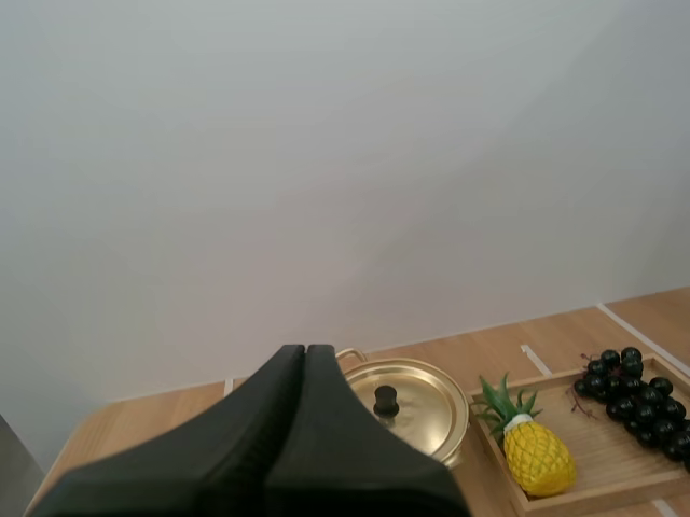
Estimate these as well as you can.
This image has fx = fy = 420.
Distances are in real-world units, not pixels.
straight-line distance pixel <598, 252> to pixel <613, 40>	30 cm
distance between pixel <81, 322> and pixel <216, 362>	19 cm
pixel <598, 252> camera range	65 cm
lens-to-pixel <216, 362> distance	64 cm
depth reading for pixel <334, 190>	55 cm
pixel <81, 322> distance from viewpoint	57 cm
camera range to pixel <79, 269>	54 cm
